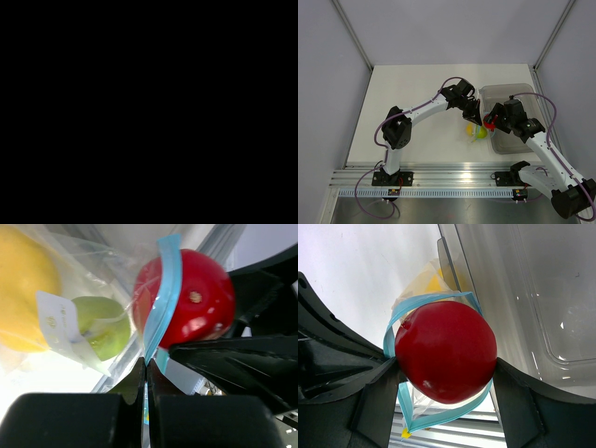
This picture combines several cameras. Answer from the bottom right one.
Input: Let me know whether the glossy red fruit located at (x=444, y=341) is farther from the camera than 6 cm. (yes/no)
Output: yes
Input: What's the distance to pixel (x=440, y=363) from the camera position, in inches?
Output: Its depth is about 4.5 in.
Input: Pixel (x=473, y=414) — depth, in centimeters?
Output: Around 34.1 cm.
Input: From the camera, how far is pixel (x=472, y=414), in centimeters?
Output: Depth: 34.1 cm.
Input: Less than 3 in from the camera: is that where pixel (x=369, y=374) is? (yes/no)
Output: no
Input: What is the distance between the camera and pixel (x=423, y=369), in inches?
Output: About 4.6 in from the camera.
